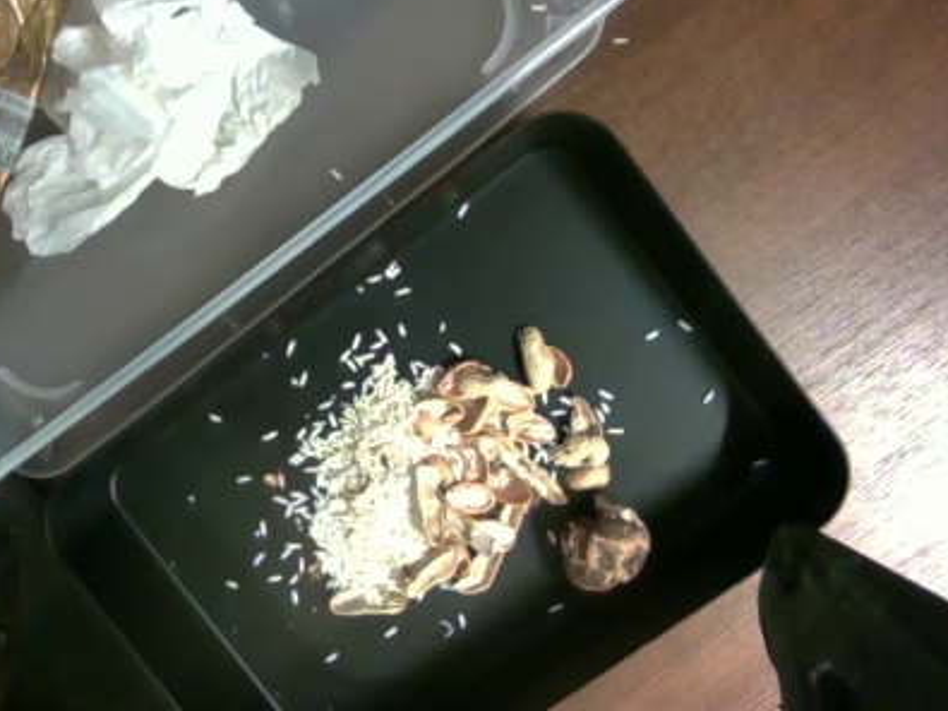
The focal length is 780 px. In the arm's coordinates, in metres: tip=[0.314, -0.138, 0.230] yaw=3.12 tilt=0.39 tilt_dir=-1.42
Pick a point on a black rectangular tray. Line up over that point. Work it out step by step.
Black rectangular tray: at (541, 241)
Spot straight below the gripper: (428, 334)
Error right in the image ≈ 0.045 m
Error up in the image ≈ 0.040 m
Image right, in the arm's axes = (cos(yaw), sin(yaw)) = (cos(3.12), sin(3.12)) = (-1.000, 0.022)
Image up, in the arm's axes = (-sin(yaw), cos(yaw)) = (-0.022, -1.000)
Move = error right · image right + error up · image up = 0.045 · (-1.000, 0.022) + 0.040 · (-0.022, -1.000) = (-0.046, -0.039) m
Target = tip + move = (0.314, -0.138) + (-0.046, -0.039) = (0.268, -0.177) m
Distance to move = √((-0.046)² + (-0.039)²) = 0.060 m
Lined up already (within 0.02 m)? 0.060 ≥ 0.02, so no
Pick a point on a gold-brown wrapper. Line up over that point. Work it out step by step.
Gold-brown wrapper: at (1, 63)
Spot straight below the gripper: (428, 334)
Error right in the image ≈ -0.167 m
Error up in the image ≈ 0.107 m
Image right, in the arm's axes = (cos(yaw), sin(yaw)) = (cos(3.12), sin(3.12)) = (-1.000, 0.022)
Image up, in the arm's axes = (-sin(yaw), cos(yaw)) = (-0.022, -1.000)
Move = error right · image right + error up · image up = -0.167 · (-1.000, 0.022) + 0.107 · (-0.022, -1.000) = (0.165, -0.111) m
Target = tip + move = (0.314, -0.138) + (0.165, -0.111) = (0.479, -0.249) m
Distance to move = √(0.165² + (-0.111)²) = 0.199 m
Lined up already (within 0.02 m)? 0.199 ≥ 0.02, so no
